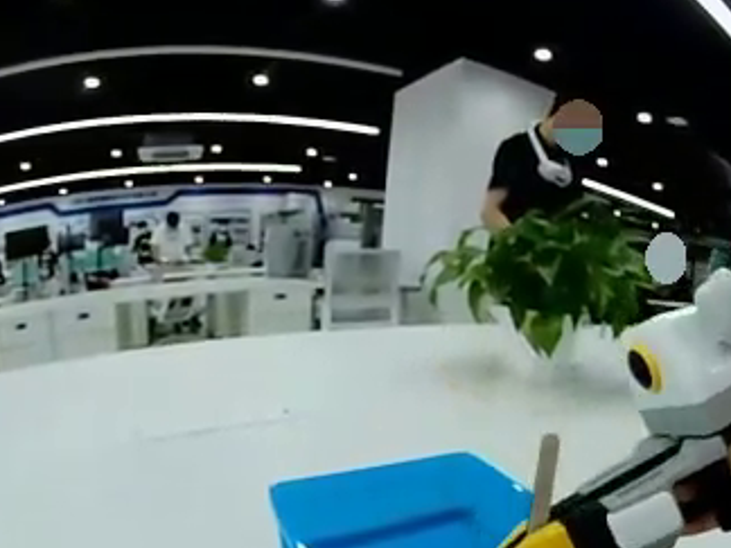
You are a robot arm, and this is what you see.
the depth at the point at column 443, row 506? Reply in plain English.

The depth is 1.1 ft.

I'd like to know which is nearer the camera: the point at column 463, row 177 or the point at column 77, row 346. Reply in plain English.

Looks like the point at column 77, row 346.

Please determine whether the point at column 111, row 122 is closer to the camera than the point at column 195, row 246.

yep

Between the point at column 159, row 251 and the point at column 89, row 183, how far is it? Reply in plain English.

Approximately 4.4 ft.

How far from the point at column 195, row 246 is the point at column 463, row 177? Reply in plain English.

My estimate is 10.6 ft.

Camera-to-point at column 159, row 251 range? Reply in plain English.

About 16.6 ft.

What is the direct line distance between the point at column 77, row 346 and the point at column 443, row 506? Reply in plain English.

~8.3 ft

I'm checking: the point at column 89, row 183 further than 40 ft from the camera?

nope

